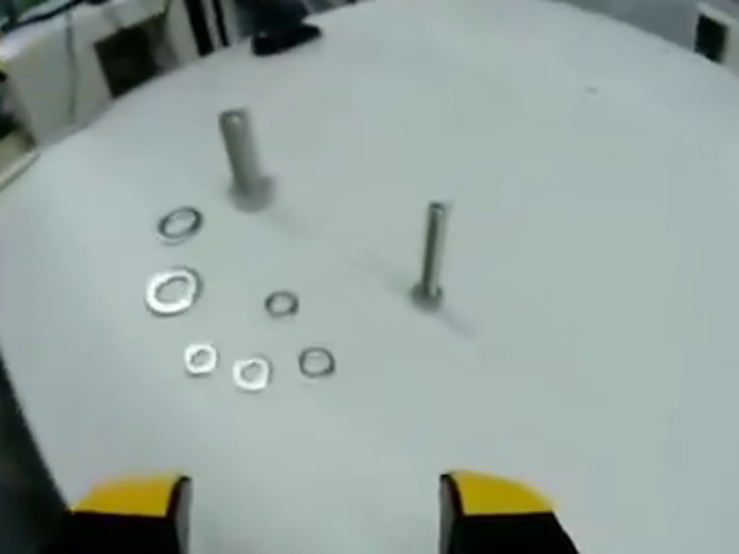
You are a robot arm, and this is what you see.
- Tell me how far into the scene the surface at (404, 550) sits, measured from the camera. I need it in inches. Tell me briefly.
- The distance between the lens and the surface at (404, 550) is 5.7 inches.
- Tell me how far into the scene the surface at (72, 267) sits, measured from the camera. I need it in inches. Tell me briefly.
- The distance between the lens and the surface at (72, 267) is 10.0 inches.
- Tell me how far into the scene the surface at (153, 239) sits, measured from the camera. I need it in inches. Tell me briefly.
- The distance between the lens and the surface at (153, 239) is 10.6 inches.
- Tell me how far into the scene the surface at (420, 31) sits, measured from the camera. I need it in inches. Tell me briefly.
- The distance between the lens and the surface at (420, 31) is 22.4 inches.
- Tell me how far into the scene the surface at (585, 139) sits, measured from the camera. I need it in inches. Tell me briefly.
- The distance between the lens and the surface at (585, 139) is 13.8 inches.
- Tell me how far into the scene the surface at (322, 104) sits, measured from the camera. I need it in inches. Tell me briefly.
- The distance between the lens and the surface at (322, 104) is 15.5 inches.
